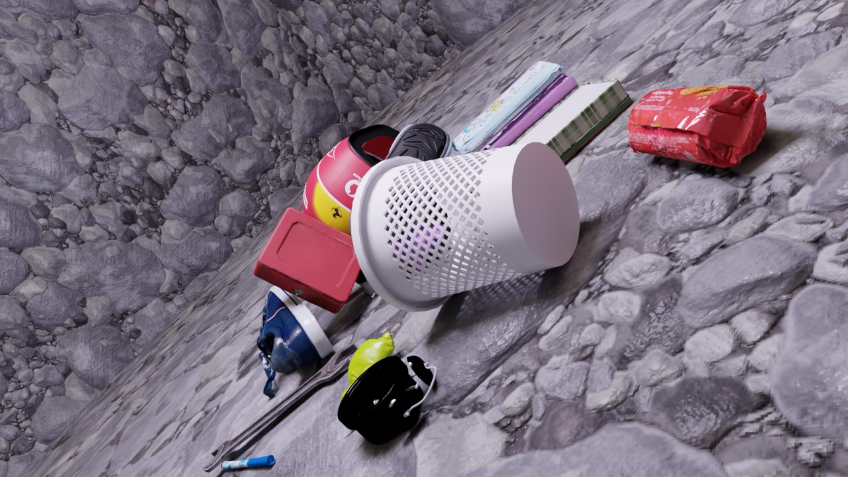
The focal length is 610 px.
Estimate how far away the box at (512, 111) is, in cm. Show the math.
Opposite edges: (462, 153), (562, 67)
True span across the view ≈ 21.9 cm
Span in the image = √((562 - 462)² + (153 - 67)²) = 132 px
Depth = focal length × true span / span in the image = 610 × 21.9 / 132 = 101.2 cm
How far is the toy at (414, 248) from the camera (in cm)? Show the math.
Opposite edges: (389, 239), (447, 239)
True span across the view ≈ 9.2 cm
Span in the image = 447 - 389 = 58 px
Depth = focal length × true span / span in the image = 610 × 9.2 / 58 = 96.8 cm
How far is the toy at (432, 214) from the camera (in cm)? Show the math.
Opposite edges: (424, 204), (449, 231)
True span across the view ≈ 6.3 cm
Span in the image = √((449 - 424)² + (231 - 204)²) = 37 px
Depth = focal length × true span / span in the image = 610 × 6.3 / 37 = 103.9 cm
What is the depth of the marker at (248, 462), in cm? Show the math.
Opposite edges: (221, 467), (275, 459)
True span across the view ≈ 7.2 cm
Span in the image = √((275 - 221)² + (467 - 459)²) = 55 px
Depth = focal length × true span / span in the image = 610 × 7.2 / 55 = 79.9 cm
